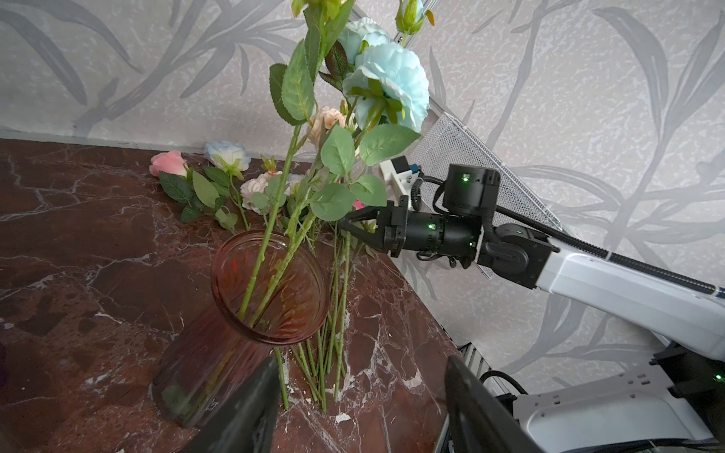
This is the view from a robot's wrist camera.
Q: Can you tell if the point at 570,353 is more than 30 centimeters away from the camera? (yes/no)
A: yes
